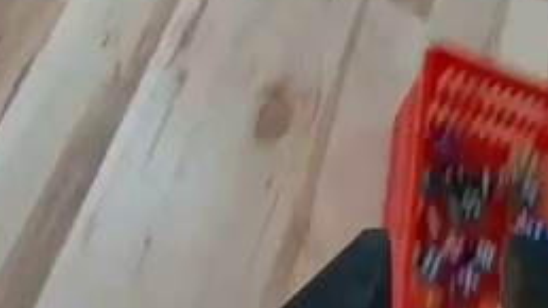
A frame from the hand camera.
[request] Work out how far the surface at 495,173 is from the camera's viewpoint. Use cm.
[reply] 37.4
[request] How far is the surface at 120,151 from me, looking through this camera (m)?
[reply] 0.327
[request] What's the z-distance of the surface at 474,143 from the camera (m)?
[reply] 0.376
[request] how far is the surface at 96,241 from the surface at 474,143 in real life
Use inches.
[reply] 8.0
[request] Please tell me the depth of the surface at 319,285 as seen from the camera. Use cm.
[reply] 8.6
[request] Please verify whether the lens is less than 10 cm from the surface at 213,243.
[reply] nope
